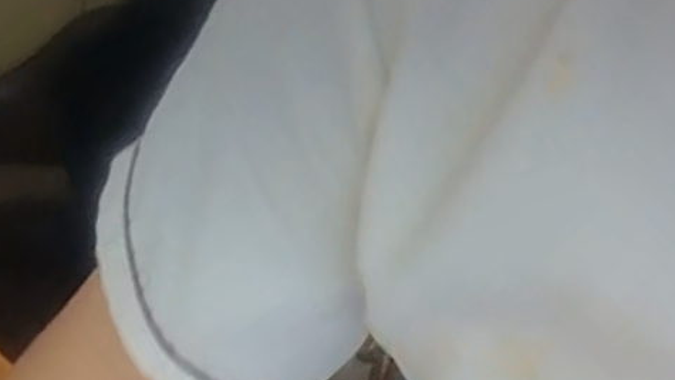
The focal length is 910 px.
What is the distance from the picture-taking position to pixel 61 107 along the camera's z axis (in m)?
1.12

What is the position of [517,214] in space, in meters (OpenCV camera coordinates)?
(0.040, 0.006, 0.222)

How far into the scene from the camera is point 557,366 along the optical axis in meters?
0.23

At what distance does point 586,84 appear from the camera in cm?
20.7

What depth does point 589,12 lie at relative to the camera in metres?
0.21

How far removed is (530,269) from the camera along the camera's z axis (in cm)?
22.7

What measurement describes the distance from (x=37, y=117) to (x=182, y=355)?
0.87 meters

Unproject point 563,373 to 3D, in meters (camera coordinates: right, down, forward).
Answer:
(0.054, 0.045, 0.236)

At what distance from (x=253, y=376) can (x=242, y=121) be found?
9.7 cm

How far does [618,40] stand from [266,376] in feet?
0.58

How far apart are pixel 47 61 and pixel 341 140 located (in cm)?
89.0

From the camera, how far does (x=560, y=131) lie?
21.0cm

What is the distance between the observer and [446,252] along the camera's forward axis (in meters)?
0.24

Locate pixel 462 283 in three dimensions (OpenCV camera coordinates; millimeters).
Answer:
(30, 24, 240)

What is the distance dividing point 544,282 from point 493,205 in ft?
0.07

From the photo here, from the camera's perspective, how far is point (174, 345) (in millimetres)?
322

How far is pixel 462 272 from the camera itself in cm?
23.8

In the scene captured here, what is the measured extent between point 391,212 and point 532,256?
3.9 cm

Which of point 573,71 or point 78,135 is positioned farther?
point 78,135
